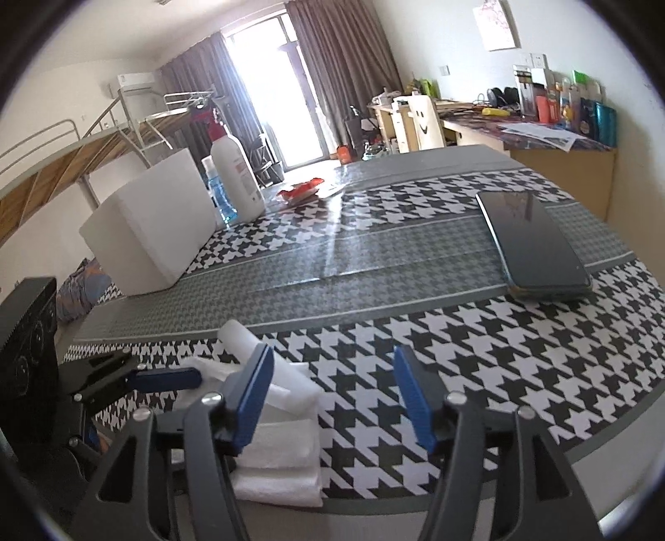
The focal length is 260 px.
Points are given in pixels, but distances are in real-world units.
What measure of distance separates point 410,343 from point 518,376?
0.073 meters

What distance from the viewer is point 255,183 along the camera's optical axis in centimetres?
38.2

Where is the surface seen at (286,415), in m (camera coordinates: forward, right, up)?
(0.133, -0.027, -0.077)

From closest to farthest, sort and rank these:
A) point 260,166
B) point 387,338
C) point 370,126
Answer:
point 387,338 → point 370,126 → point 260,166

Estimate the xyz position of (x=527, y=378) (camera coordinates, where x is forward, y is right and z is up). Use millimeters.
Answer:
(105, 109, -53)

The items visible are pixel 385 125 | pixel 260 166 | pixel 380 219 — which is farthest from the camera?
pixel 260 166

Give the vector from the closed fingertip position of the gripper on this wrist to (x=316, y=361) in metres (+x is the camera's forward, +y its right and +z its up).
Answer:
(0.032, -0.012, -0.014)

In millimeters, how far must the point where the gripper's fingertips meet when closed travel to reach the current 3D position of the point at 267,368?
39

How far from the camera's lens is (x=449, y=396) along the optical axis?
0.073 m

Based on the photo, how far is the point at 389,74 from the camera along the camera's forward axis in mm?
2553

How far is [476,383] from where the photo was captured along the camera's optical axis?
11.7 cm

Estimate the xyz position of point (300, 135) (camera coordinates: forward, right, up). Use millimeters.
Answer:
(3368, -486, 2249)

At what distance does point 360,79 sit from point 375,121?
35.45 inches

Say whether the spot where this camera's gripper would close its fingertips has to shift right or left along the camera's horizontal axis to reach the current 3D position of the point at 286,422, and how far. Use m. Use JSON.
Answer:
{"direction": "left", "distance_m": 0.028}

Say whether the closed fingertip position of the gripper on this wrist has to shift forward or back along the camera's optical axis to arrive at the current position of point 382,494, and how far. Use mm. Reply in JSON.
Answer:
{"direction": "back", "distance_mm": 40}

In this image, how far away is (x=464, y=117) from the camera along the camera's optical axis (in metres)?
0.708

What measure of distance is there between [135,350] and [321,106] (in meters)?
3.728

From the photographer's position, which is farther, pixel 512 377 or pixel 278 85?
pixel 278 85

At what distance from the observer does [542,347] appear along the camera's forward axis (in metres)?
0.113

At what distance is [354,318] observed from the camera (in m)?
0.180

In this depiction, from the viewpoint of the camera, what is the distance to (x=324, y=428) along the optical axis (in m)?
0.125

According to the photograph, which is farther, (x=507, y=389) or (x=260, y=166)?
(x=260, y=166)

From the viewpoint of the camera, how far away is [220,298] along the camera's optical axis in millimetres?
250

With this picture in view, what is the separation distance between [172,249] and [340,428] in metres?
0.324

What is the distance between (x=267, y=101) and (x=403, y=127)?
8.806 ft

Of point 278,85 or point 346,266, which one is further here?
point 278,85

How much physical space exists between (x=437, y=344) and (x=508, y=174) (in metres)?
0.316
